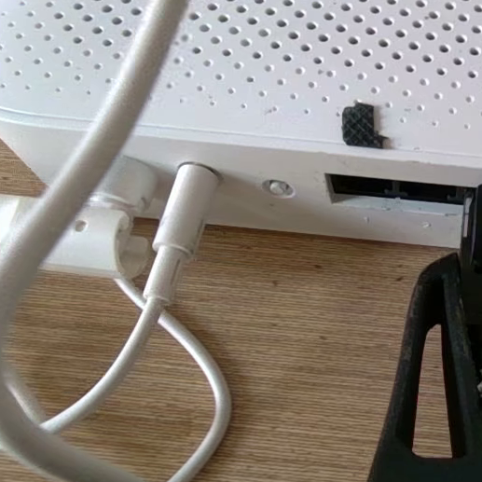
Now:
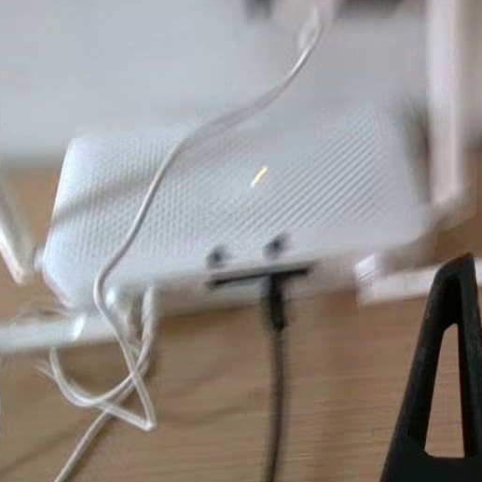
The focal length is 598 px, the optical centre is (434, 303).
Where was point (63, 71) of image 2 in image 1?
out of view
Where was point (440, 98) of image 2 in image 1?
out of view
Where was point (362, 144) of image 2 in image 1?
out of view
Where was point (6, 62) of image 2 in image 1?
out of view
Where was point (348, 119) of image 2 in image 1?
out of view
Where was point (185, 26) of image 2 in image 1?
out of view
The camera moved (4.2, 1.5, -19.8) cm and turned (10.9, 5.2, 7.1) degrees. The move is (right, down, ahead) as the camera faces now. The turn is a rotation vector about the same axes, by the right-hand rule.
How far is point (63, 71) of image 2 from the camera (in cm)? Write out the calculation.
Same point in image 1: out of view, so can't triangulate
Depth ~ 34.4 cm
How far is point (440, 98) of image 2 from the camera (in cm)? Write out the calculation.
Same point in image 1: out of view, so can't triangulate
Depth ~ 35.4 cm
